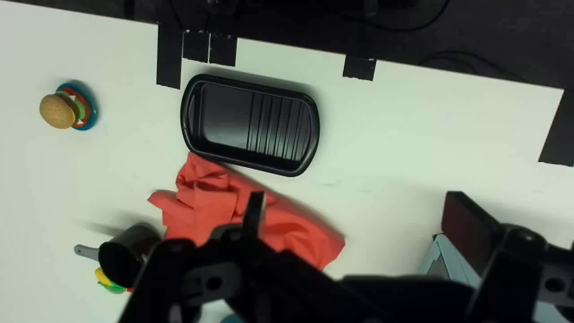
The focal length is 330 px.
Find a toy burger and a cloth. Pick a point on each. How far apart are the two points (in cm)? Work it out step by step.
Toy burger: at (67, 107), depth: about 63.2 cm
Cloth: at (287, 219), depth: about 62.4 cm
Gap in the image plane: about 47.3 cm
Depth gap = 63.2 - 62.4 = 0.8 cm
Straight-line distance = sqrt(gap in the image plane^2 + depth gap^2) = sqrt(47.3^2 + 0.8^2) = 47.3 cm
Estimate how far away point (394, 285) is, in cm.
9.4
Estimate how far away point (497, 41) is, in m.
1.189
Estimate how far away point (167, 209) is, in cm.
68.7
